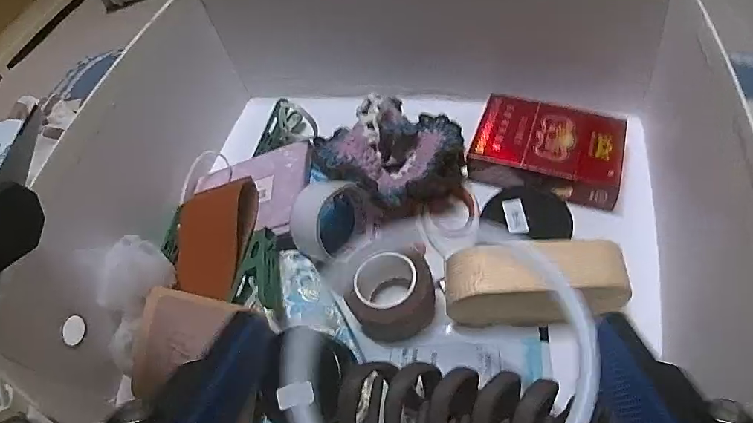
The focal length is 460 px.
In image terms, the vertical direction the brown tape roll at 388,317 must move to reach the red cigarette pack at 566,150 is up.
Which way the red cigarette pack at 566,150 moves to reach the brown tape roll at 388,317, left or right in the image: left.
